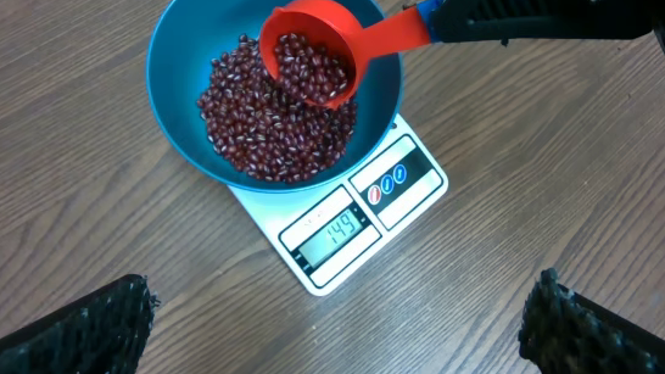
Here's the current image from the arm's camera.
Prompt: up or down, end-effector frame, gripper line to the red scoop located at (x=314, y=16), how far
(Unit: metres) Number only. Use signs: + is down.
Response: -0.05

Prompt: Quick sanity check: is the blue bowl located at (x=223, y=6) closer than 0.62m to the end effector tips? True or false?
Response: True

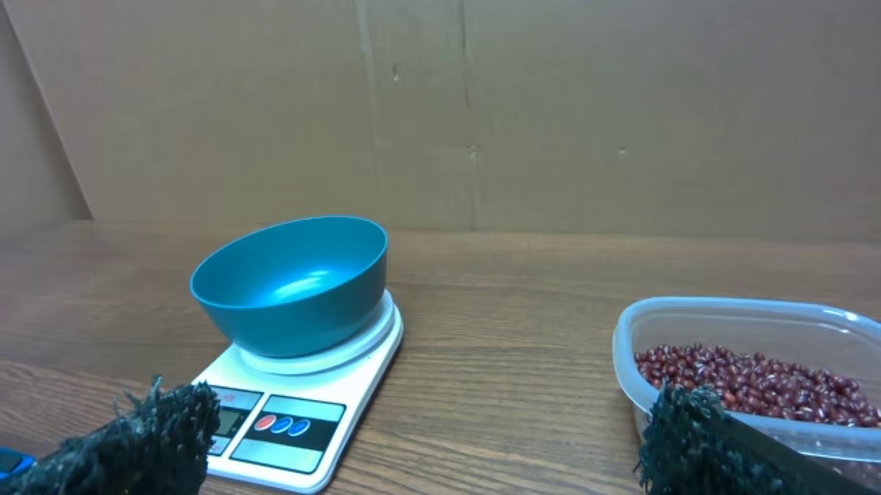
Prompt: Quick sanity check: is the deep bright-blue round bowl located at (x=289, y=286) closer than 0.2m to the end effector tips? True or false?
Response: False

